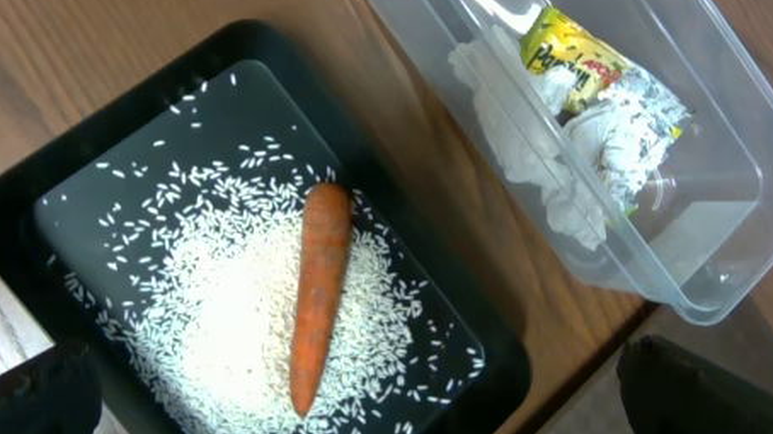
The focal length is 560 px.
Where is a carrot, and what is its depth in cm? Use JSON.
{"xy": [327, 211], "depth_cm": 31.3}
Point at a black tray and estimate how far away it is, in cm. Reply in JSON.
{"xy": [33, 225], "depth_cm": 30.0}
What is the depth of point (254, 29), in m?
0.328
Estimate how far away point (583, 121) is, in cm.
35.2
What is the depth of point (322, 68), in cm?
35.1
